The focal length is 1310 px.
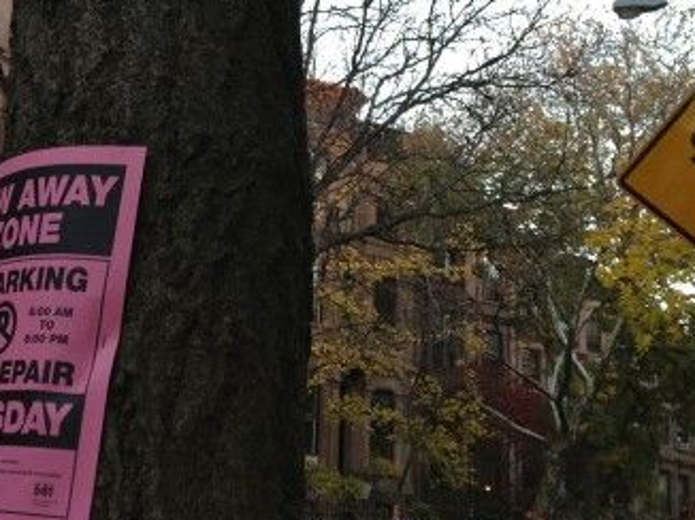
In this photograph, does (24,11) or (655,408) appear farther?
(655,408)

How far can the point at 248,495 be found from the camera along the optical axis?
199 cm

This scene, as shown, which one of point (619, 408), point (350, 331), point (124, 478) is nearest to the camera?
point (124, 478)

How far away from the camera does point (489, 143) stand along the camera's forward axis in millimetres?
22213

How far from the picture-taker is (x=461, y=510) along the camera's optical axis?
4243 centimetres

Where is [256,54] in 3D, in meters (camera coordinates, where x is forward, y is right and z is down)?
(2.17, -0.15, -0.34)

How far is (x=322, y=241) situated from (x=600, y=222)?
9.95 metres

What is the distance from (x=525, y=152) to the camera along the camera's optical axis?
25063mm

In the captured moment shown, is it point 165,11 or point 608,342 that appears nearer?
point 165,11

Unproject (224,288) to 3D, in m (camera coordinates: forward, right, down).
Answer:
(2.04, -0.19, 0.04)

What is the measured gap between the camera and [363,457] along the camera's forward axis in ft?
126

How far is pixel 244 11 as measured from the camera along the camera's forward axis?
2170 millimetres

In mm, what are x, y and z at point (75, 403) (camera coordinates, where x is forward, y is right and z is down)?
(1983, -414, 219)

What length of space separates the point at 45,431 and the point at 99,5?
0.70 metres

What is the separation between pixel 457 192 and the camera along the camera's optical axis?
19.9m

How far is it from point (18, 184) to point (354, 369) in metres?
32.2

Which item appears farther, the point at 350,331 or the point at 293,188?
the point at 350,331

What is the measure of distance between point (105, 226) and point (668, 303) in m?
19.8

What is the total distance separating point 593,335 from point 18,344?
5193 centimetres

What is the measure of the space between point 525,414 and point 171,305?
42.9 metres

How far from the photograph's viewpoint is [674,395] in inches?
1359

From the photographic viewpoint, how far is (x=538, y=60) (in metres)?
18.9

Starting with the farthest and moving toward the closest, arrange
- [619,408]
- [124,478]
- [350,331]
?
[619,408] > [350,331] > [124,478]
